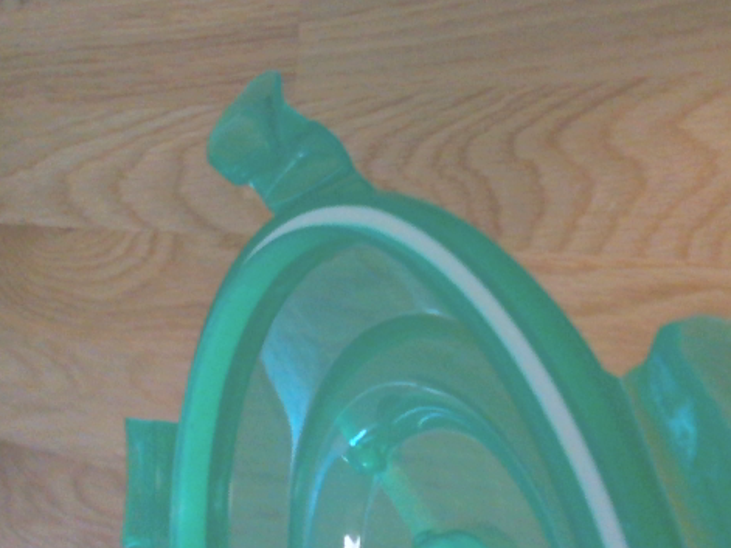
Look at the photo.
Say which is more distant from the camera: the point at (x=90, y=196) or the point at (x=308, y=44).

the point at (x=90, y=196)

depth of the point at (x=58, y=454)

roughly 39.4 cm

Could you estimate how far the point at (x=155, y=286) is from the camera?

roughly 36.2 cm

Camera-to-point at (x=114, y=464) range?

roughly 37.3 cm

